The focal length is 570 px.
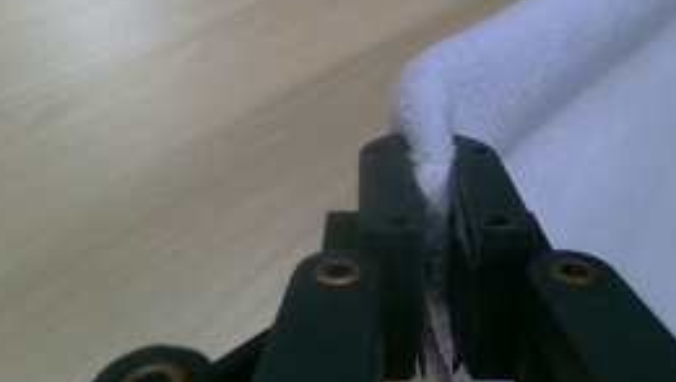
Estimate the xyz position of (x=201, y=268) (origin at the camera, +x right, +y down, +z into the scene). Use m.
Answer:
(-0.055, 0.031, 0.234)

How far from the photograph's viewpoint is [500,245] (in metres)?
0.077

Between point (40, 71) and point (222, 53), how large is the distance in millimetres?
88

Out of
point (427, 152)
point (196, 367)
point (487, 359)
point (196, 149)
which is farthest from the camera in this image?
point (196, 149)

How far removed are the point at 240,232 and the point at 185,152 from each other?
5.0 cm

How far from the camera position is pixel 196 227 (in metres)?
0.244

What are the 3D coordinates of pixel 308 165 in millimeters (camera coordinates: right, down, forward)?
(-14, -13, 274)

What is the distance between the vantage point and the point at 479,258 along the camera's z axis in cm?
7.8

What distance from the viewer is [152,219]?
0.243 metres

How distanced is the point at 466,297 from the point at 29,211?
209mm

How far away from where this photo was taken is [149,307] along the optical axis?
222 millimetres

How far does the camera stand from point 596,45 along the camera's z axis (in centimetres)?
19.1

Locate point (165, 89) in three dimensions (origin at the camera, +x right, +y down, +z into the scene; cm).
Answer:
(-8.6, -5.1, 28.5)

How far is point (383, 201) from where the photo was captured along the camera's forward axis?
87mm

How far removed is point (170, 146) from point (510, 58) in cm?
16.4

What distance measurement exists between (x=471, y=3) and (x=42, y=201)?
28.9 cm

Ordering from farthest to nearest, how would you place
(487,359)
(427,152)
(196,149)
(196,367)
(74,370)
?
(196,149), (74,370), (427,152), (487,359), (196,367)

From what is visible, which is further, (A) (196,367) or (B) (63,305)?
(B) (63,305)

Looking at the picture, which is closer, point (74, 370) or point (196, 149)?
point (74, 370)

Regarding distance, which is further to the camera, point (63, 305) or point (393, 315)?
point (63, 305)

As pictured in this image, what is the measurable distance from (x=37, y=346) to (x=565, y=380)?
19.8cm

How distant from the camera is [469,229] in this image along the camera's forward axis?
8.3 cm

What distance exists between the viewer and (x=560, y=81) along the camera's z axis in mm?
182
